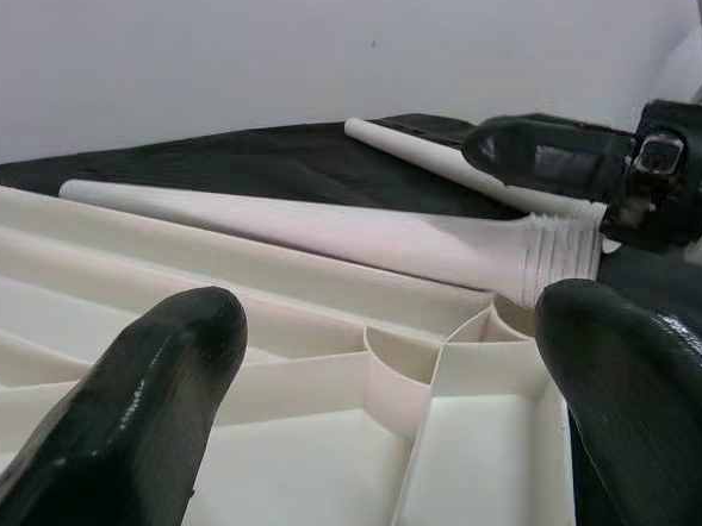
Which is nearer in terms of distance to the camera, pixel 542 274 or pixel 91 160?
pixel 542 274

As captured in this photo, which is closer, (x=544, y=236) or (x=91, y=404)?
(x=91, y=404)

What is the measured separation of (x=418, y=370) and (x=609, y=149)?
123 millimetres

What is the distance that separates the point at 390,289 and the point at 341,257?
3.8cm

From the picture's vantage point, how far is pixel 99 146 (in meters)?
0.50

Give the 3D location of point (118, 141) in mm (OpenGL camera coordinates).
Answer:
(-244, 128, -507)

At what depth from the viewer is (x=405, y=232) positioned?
271mm

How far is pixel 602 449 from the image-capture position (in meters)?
0.08

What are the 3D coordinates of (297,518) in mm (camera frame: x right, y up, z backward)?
(-18, -87, -163)

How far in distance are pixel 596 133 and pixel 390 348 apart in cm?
12.7

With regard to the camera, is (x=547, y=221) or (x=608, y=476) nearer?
(x=608, y=476)

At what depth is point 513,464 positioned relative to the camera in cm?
18.4

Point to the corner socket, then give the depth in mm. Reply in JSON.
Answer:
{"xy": [505, 323], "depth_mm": 244}

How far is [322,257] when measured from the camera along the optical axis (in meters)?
0.28

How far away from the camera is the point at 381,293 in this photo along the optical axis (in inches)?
10.60

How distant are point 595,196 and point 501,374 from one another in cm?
8.6

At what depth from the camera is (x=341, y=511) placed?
167 mm

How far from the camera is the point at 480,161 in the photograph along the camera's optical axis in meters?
0.21
